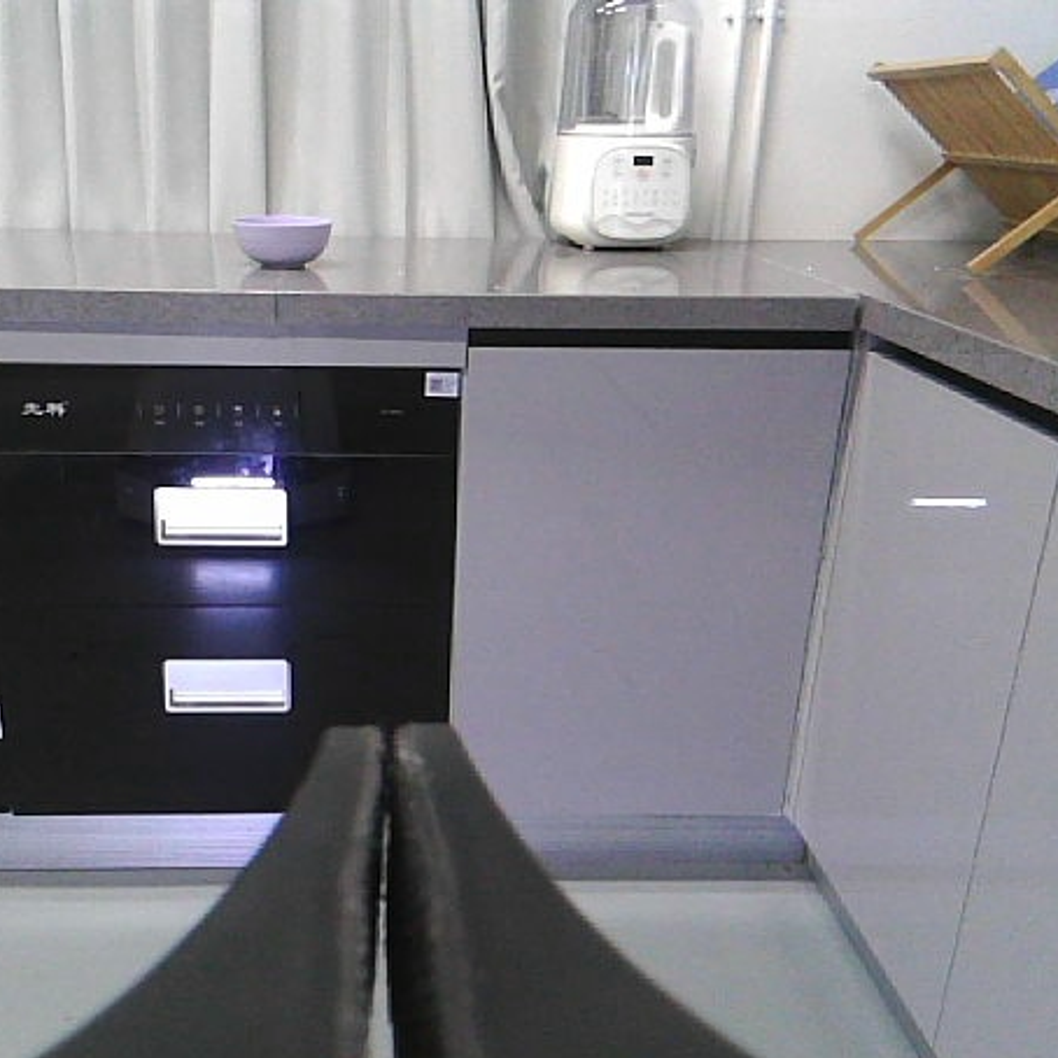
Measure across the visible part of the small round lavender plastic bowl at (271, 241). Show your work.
Real size ≈ 11.3 cm
Edges: (238, 241), (327, 241)
Apparent size = 327 - 238 = 89 px
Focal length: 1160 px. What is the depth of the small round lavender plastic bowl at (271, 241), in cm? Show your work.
Depth = focal length × real size / apparent size = 1160 × 11.3 / 89 = 147.3 cm
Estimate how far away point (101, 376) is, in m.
1.320
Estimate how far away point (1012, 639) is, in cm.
104.4
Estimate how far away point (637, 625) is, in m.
1.502
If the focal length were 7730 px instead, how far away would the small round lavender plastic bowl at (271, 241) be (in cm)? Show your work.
Depth = focal length × real size / apparent size = 7730 × 11.3 / 89 = 981.4 cm
